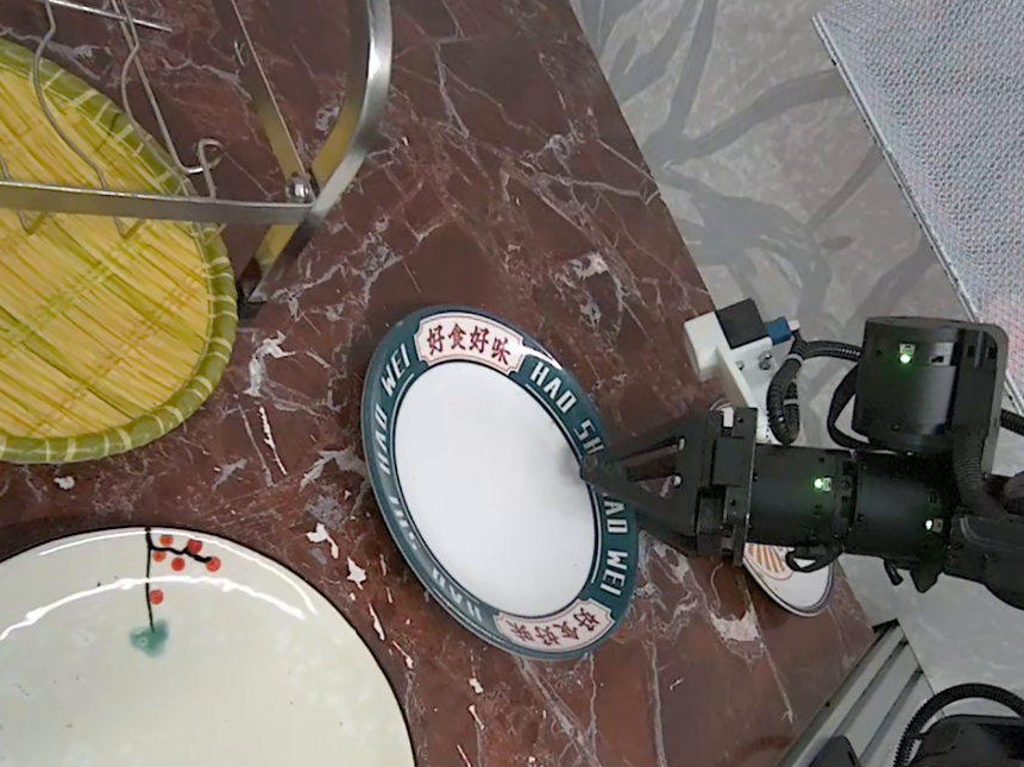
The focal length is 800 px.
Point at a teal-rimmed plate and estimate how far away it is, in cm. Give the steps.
Pixel: (520, 546)
Edges: (437, 308), (558, 660)
Size in the image = sqrt((558 - 437)**2 + (660 - 308)**2) = 372 px
True size ~ 19.8 cm
Depth = focal length * true size / size in the image = 800 * 19.8 / 372 = 42.6 cm
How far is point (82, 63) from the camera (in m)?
0.382
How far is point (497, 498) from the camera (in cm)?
45.8
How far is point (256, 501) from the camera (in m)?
0.358
